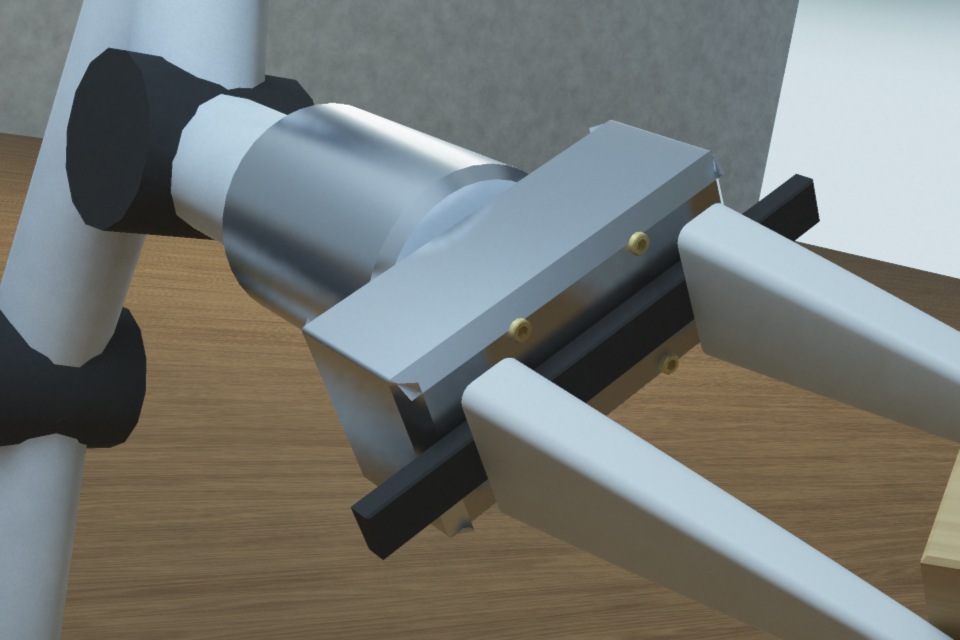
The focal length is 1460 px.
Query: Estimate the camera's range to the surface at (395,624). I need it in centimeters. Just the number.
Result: 83.7
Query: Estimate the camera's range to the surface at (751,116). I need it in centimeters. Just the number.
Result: 588.1
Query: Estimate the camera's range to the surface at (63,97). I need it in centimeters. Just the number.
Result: 46.6
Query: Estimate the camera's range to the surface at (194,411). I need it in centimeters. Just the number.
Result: 126.0
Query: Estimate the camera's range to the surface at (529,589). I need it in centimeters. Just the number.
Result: 94.1
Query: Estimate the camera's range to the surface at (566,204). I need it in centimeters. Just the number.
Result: 31.7
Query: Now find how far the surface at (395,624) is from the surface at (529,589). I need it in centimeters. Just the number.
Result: 13.1
